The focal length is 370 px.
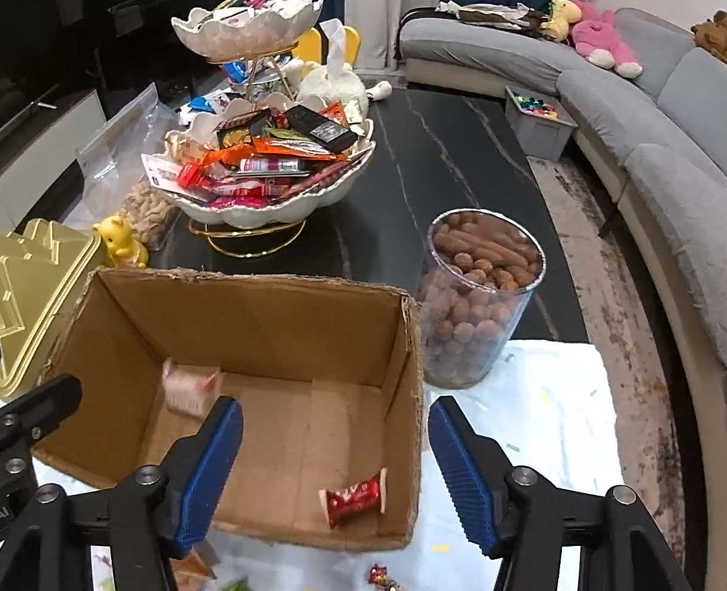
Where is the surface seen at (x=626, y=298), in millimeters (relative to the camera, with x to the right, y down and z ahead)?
(833, 4, 955)

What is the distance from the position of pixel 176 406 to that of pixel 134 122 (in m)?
0.40

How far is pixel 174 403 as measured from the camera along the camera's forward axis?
29.0 centimetres

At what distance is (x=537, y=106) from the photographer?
135.9 cm

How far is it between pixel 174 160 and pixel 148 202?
0.13 m

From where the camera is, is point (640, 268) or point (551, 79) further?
point (551, 79)

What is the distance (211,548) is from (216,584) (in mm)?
34

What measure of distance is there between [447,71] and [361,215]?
1380 mm

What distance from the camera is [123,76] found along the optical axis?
1212 mm

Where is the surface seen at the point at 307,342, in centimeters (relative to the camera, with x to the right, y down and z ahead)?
(-4.2, 3.6, 27.6)

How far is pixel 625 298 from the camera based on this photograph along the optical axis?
95.5 cm

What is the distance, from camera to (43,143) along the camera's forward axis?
87.9cm

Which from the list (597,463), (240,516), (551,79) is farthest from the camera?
(551,79)

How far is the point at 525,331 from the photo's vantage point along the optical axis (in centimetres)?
39.6

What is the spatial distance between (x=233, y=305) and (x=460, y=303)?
0.531 ft

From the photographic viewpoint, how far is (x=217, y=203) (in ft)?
1.22

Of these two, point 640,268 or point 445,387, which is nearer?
point 445,387

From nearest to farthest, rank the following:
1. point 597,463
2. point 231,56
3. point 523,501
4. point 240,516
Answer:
point 523,501 < point 240,516 < point 597,463 < point 231,56

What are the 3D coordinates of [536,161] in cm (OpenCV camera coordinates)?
(75.6, -57.8, 140.7)

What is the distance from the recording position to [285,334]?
269mm

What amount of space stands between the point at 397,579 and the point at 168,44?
6.878 feet

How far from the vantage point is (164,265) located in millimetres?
436

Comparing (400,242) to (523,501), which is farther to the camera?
(400,242)
